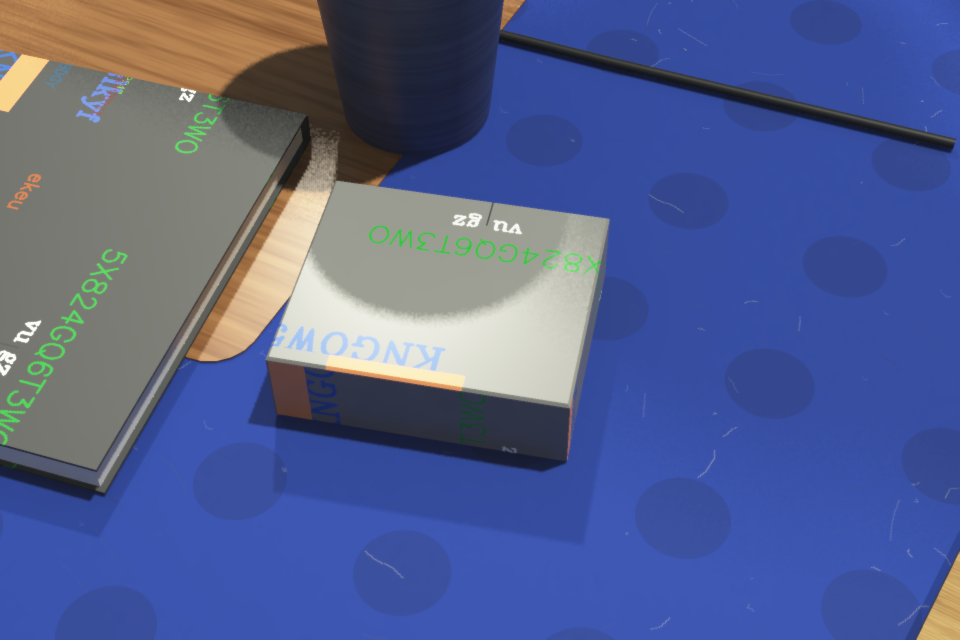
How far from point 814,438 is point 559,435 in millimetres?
74

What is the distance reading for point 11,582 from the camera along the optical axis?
0.383 meters

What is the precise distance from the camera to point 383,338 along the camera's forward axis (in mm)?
403

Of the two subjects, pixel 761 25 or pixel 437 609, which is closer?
pixel 437 609

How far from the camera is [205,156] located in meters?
0.471

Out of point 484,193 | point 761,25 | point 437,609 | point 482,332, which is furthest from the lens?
point 761,25

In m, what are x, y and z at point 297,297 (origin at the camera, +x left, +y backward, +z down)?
(0.052, -0.413, -0.006)

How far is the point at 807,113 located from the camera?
498mm

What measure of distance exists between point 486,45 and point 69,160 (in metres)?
0.139

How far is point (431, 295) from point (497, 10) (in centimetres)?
10.3

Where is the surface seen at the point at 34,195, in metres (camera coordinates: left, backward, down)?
(0.141, -0.460, -0.039)

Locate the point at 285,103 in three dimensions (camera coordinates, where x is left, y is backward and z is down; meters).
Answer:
(0.068, -0.506, -0.075)

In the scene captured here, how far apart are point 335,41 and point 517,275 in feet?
0.339

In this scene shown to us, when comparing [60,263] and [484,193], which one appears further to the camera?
[484,193]

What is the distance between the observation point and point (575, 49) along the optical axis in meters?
0.518

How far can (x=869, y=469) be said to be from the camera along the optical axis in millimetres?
404

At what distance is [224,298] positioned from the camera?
17.59 inches

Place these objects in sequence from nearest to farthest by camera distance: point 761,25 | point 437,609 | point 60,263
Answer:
point 437,609
point 60,263
point 761,25

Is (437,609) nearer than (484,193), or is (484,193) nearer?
(437,609)

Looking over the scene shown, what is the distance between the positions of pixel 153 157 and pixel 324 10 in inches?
2.91

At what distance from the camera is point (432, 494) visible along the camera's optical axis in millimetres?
400

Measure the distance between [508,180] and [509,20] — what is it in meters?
0.084

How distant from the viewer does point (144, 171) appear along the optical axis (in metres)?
0.467
